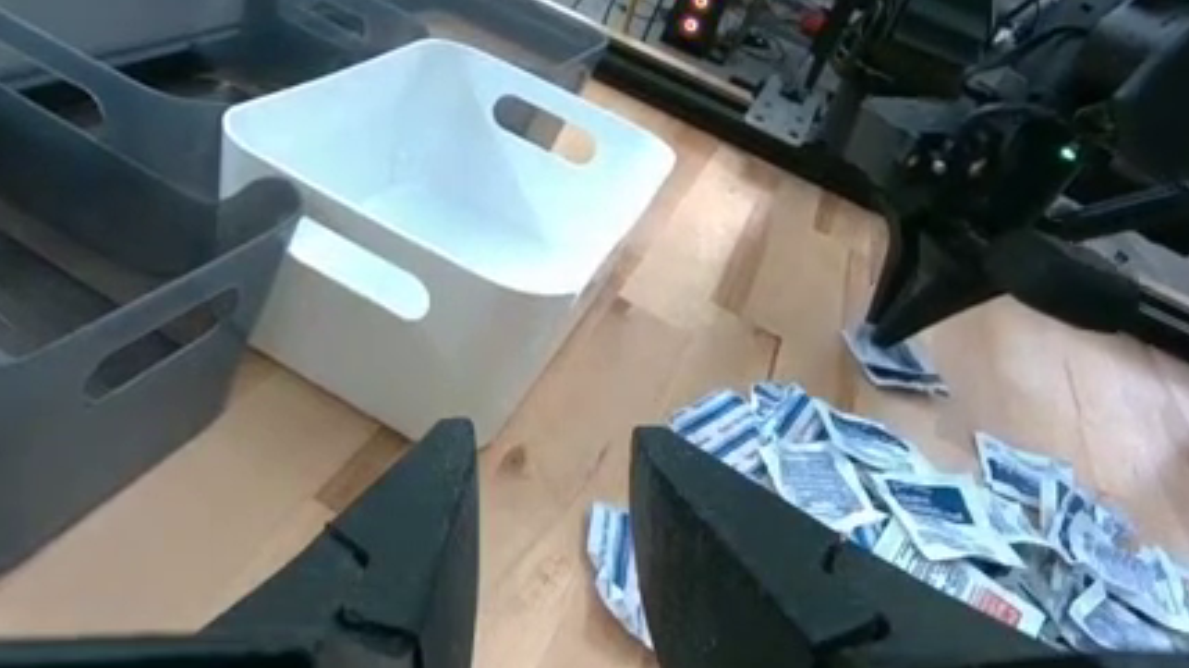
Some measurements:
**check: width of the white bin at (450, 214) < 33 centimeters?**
yes

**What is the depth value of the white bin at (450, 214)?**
47.9 centimeters

